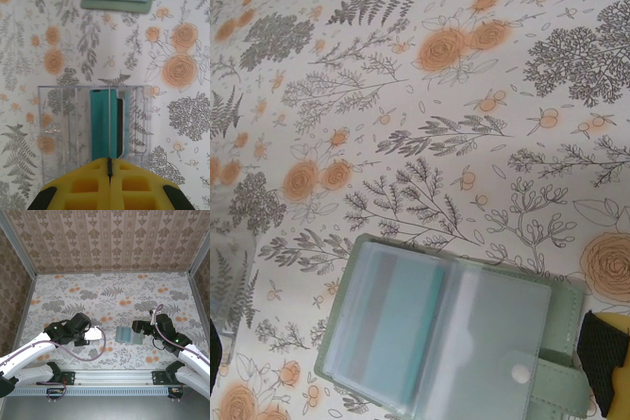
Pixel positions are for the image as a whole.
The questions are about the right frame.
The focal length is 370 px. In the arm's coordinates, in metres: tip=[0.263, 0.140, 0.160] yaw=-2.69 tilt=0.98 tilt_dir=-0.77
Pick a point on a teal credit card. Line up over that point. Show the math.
Teal credit card: pixel (388, 321)
Where the gripper would land: (513, 351)
Error right in the image ≈ -0.076 m
Error up in the image ≈ 0.021 m
Image right, in the arm's axes = (cos(yaw), sin(yaw)) = (cos(-2.69), sin(-2.69)) = (-0.900, -0.436)
Image up, in the arm's axes = (-sin(yaw), cos(yaw)) = (0.436, -0.900)
Move = error right * image right + error up * image up = -0.076 * (-0.900, -0.436) + 0.021 * (0.436, -0.900) = (0.078, 0.014) m
Target = tip + move = (0.263, 0.140) + (0.078, 0.014) = (0.341, 0.154) m
Length of the move = sqrt(0.078^2 + 0.014^2) = 0.079 m
Already lined up (within 0.02 m)? 0.079 >= 0.02, so no
